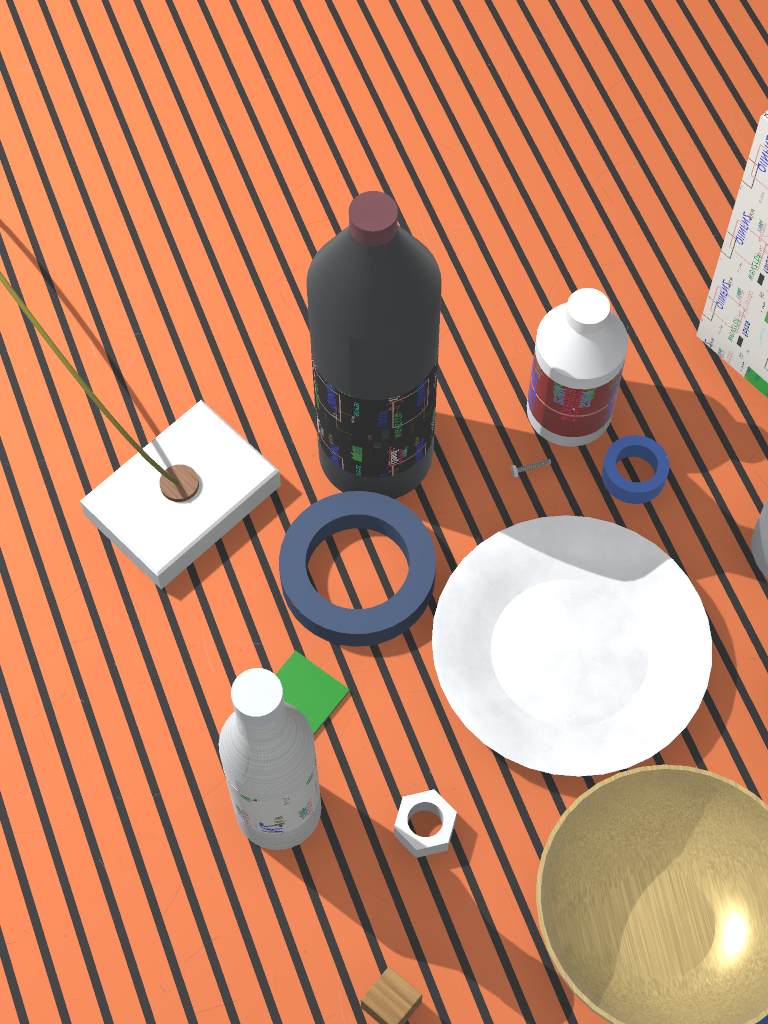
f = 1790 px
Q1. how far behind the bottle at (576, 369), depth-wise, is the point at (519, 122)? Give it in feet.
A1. 0.8

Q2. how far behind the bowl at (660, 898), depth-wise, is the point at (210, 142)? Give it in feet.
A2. 0.9

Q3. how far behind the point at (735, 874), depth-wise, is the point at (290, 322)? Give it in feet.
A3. 0.7

